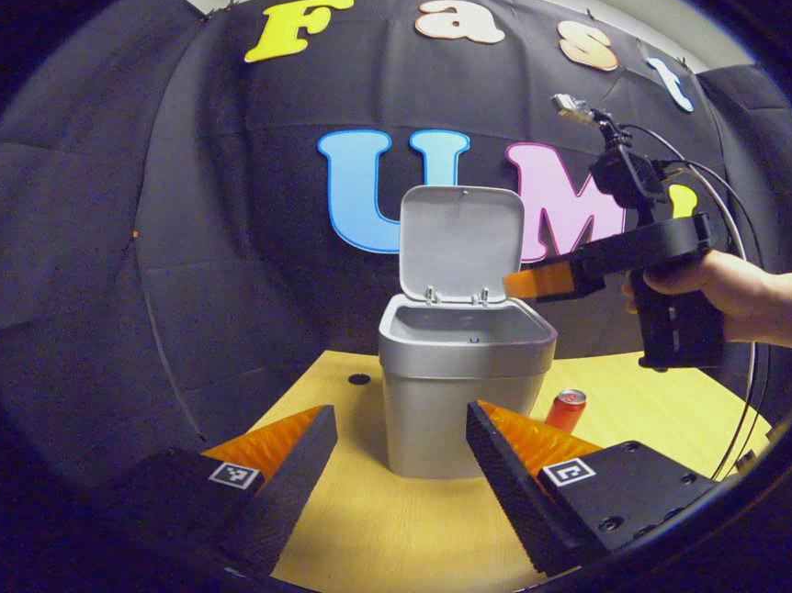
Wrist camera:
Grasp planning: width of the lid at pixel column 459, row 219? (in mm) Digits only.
199
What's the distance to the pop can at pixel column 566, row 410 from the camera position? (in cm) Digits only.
40.0
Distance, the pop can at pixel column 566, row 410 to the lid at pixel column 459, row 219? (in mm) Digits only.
420
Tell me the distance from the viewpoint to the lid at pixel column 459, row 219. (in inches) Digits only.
17.5
